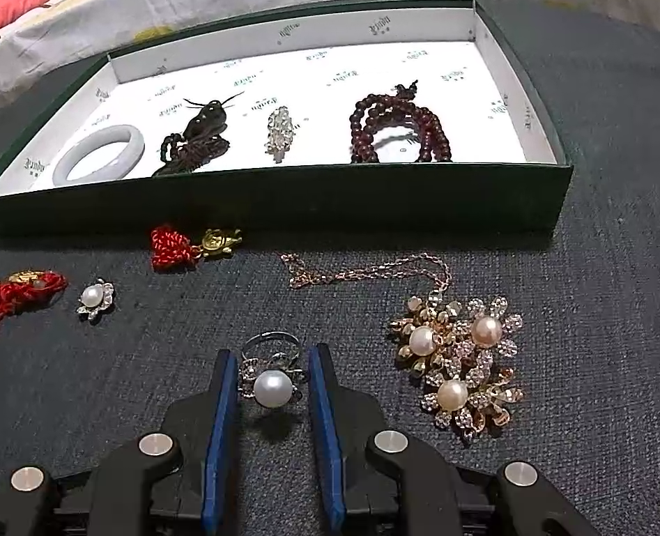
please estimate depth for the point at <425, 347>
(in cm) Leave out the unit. 12.8
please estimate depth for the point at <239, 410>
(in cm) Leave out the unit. 13.4
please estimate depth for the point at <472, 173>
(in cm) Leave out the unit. 14.4
